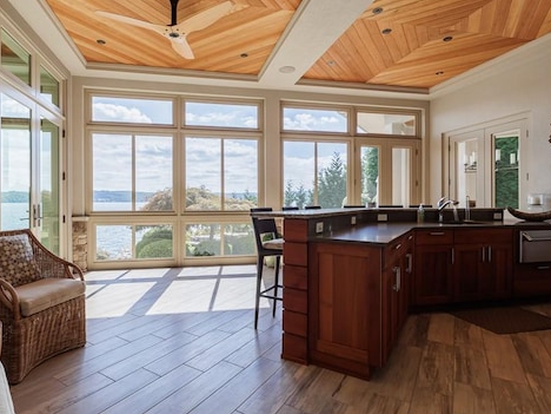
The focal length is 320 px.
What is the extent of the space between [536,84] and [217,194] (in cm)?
494

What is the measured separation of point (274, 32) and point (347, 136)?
2.90 m

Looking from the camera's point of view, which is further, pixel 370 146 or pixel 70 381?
pixel 370 146

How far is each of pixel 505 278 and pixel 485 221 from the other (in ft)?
2.68

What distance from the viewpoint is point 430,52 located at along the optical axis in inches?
191

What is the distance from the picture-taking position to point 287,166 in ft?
20.1

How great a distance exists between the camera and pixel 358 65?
520 cm

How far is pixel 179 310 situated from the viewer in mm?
3290

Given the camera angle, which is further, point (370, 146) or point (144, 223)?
point (370, 146)

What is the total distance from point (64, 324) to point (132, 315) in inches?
34.6

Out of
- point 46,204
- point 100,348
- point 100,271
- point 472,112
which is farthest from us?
point 472,112

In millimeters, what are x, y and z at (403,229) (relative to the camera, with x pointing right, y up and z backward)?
(1157, -206, -3089)

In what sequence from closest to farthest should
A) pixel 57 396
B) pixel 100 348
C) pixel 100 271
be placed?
pixel 57 396
pixel 100 348
pixel 100 271

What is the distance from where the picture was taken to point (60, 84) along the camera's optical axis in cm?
452

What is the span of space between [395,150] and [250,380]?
580 centimetres

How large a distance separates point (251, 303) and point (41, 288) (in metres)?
2.06

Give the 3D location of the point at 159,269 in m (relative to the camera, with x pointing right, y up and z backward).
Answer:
(-1.93, -1.03, -5.18)

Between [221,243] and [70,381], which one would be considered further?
[221,243]

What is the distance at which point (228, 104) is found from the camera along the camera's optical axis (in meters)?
5.78

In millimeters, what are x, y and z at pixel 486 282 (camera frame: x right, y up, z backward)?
(2185, -787, -3594)

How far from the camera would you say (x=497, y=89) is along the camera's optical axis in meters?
5.36

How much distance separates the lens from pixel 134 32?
12.7ft

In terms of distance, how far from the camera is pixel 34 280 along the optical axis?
236 centimetres
